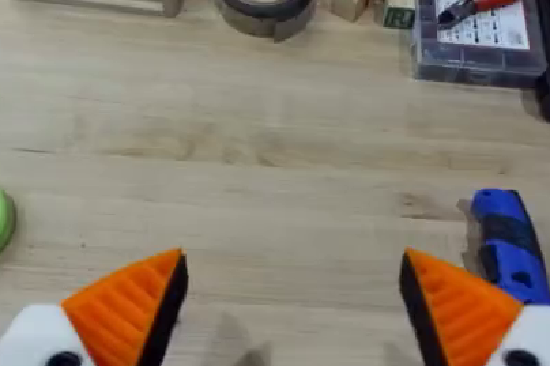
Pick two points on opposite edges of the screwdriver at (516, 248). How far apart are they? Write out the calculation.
True size ≈ 4.8 cm
Edge pixels: (480, 259), (537, 242)
Apparent size = √((537 - 480)² + (259 - 242)²) = 59 px
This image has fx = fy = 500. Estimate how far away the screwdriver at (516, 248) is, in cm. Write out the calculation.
Depth = focal length × true size / apparent size = 500 × 4.8 / 59 = 40.7 cm
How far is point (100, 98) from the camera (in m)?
0.502
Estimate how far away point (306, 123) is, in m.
0.504
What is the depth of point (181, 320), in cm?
42.0
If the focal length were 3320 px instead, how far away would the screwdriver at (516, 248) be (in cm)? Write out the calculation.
Depth = focal length × true size / apparent size = 3320 × 4.8 / 59 = 270.1 cm
